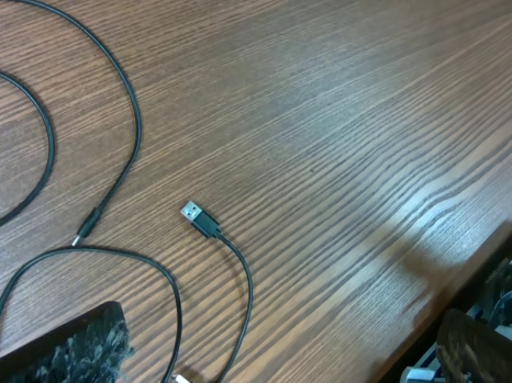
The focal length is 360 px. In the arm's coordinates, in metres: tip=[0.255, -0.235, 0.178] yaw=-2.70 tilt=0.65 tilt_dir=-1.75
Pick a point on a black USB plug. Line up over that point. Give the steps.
Black USB plug: at (202, 221)
Going straight down, the gripper lands at: (184, 255)
Error right in the image ≈ 0.012 m
Error up in the image ≈ 0.028 m
Image right, in the arm's axes = (cos(yaw), sin(yaw)) = (cos(-2.70), sin(-2.70)) = (-0.904, -0.427)
Image up, in the arm's axes = (-sin(yaw), cos(yaw)) = (0.427, -0.904)
Move = error right × image right + error up × image up = 0.012 × (-0.904, -0.427) + 0.028 × (0.427, -0.904) = (0.001, -0.030) m
New position = tip + move = (0.255, -0.235) + (0.001, -0.030) = (0.256, -0.265) m
Length of the move = √(0.001² + (-0.030)²) = 0.030 m
Lined up before the move (within 0.02 m)? 0.030 ≥ 0.02, so no
